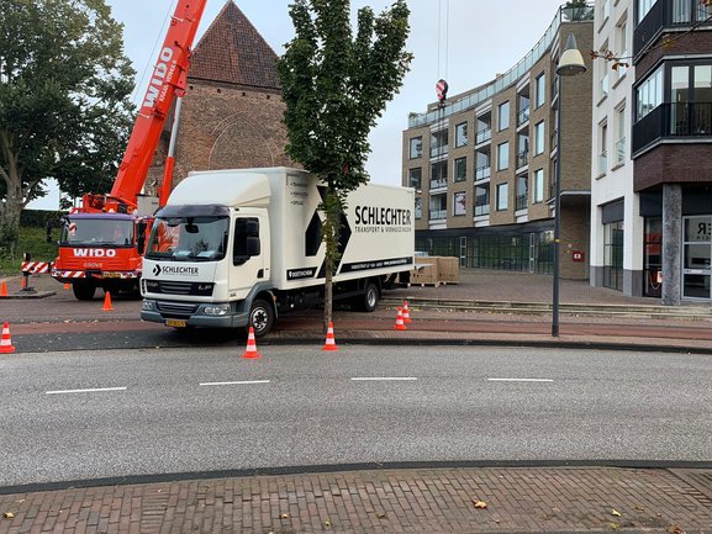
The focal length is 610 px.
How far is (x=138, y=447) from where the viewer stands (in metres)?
5.59

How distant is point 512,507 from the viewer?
13.9 ft

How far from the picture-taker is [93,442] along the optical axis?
18.8 ft

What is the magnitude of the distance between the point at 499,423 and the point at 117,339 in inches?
335

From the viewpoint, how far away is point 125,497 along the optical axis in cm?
434

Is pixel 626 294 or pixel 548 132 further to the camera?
pixel 548 132

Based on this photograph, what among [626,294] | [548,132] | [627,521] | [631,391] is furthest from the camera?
[548,132]

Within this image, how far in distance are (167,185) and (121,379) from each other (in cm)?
1496

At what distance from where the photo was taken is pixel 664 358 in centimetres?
1195

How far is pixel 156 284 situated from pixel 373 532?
30.0 feet

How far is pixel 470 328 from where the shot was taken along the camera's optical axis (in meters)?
15.2

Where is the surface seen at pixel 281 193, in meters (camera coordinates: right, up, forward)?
(-1.59, 1.58, 12.95)

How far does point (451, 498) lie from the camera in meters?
4.36

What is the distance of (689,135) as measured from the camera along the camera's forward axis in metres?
19.4

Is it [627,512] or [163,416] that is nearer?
[627,512]

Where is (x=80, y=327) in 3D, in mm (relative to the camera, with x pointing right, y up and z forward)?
(-6380, -1401, 13924)

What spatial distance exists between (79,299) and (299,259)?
10.5m

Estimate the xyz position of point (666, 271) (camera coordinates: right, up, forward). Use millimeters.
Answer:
(10157, -160, 20089)

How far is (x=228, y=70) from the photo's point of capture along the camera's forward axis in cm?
3987

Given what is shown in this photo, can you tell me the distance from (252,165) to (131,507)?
122 feet

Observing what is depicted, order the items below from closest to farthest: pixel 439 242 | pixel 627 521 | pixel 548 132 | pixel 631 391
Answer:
pixel 627 521
pixel 631 391
pixel 548 132
pixel 439 242

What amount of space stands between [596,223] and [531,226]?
14.1m

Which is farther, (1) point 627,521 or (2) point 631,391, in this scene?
(2) point 631,391
